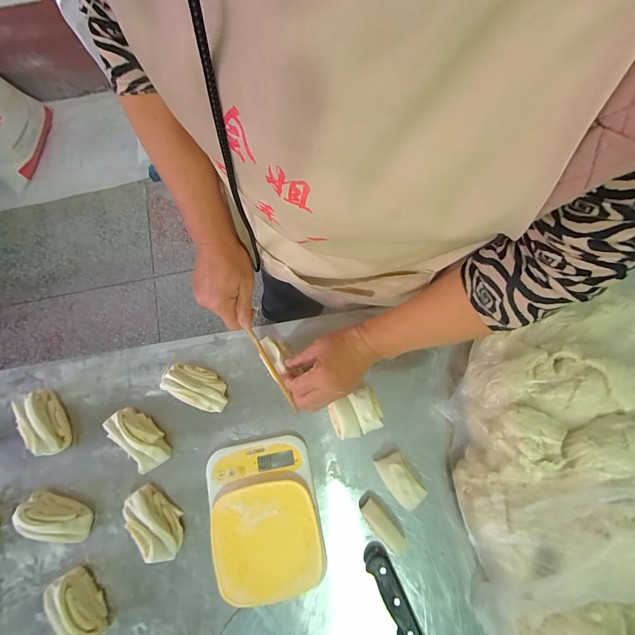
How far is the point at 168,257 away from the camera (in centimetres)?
144.0

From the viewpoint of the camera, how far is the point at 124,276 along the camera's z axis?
142.0 cm

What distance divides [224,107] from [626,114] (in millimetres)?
183

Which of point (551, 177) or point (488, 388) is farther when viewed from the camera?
point (488, 388)

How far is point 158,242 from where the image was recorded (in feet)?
4.77

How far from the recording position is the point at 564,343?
43.5 centimetres

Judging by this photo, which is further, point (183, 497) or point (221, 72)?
point (183, 497)

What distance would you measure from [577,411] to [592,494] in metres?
0.09

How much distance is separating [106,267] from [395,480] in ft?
4.79

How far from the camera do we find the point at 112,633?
0.46 m

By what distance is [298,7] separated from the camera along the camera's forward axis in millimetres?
117

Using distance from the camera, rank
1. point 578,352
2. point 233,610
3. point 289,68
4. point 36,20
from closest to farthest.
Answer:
1. point 289,68
2. point 578,352
3. point 233,610
4. point 36,20

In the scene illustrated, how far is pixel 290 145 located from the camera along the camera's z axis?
0.17 metres

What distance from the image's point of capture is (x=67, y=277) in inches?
56.01

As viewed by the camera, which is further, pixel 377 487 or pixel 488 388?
pixel 377 487

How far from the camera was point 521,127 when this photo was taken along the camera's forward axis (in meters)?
0.14

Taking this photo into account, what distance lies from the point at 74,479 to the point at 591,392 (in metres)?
0.71

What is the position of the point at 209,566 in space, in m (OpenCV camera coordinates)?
(-0.152, 0.352, 0.482)

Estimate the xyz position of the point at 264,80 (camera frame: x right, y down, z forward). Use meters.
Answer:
(-0.023, -0.106, 0.152)

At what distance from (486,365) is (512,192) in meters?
0.36

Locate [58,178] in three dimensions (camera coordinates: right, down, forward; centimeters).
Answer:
(-116.2, -62.4, 153.0)

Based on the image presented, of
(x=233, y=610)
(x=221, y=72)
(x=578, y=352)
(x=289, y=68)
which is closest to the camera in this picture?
(x=289, y=68)

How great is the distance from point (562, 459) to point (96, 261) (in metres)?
1.66
